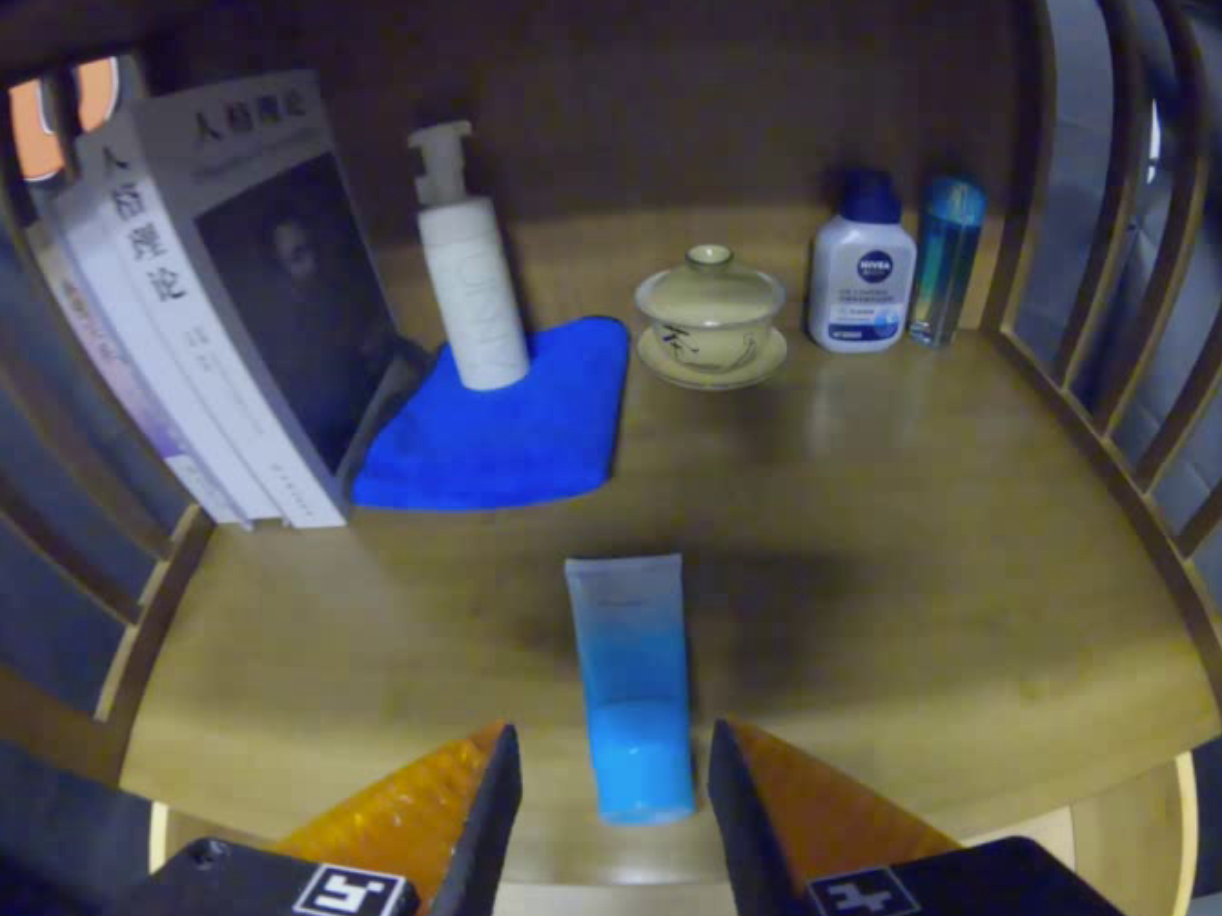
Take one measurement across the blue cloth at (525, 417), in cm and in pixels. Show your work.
Actual span ~ 13.1 cm
Endpoints: (370, 449), (620, 399)
Apparent span = sqrt((620 - 370)**2 + (449 - 399)**2) = 255 px
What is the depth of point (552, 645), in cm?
21.5
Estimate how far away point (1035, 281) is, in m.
0.283
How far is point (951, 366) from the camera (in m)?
0.324
